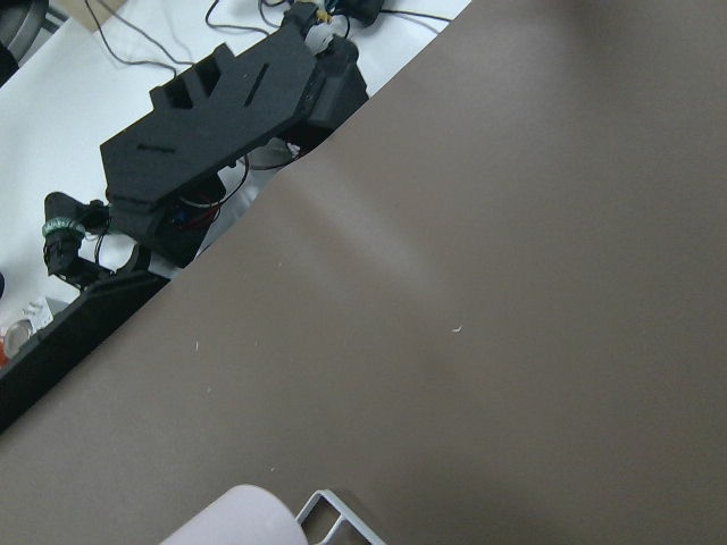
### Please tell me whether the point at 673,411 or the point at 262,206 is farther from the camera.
the point at 262,206

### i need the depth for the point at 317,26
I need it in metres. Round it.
0.57 m

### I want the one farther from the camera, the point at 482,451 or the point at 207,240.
the point at 207,240

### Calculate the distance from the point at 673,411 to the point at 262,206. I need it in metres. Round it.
0.36 m

